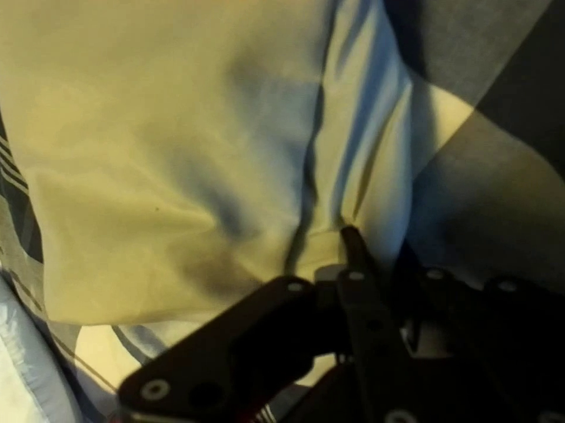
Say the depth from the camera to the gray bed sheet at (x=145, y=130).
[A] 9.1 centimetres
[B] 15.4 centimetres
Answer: B
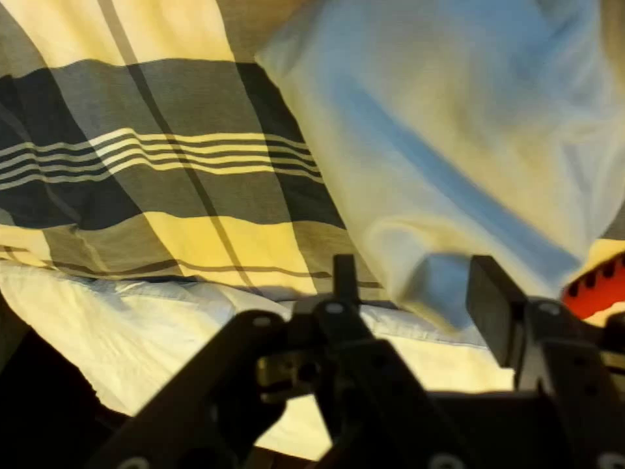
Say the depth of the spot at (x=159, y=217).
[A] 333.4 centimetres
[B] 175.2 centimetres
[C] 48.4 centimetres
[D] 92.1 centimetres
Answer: C
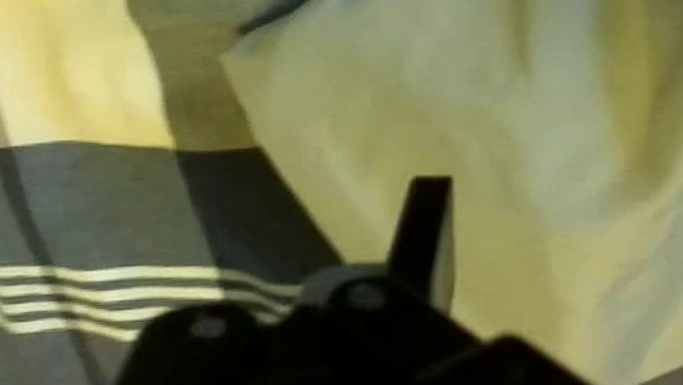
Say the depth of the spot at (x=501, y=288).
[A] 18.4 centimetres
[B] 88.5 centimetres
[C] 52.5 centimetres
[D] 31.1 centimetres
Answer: D
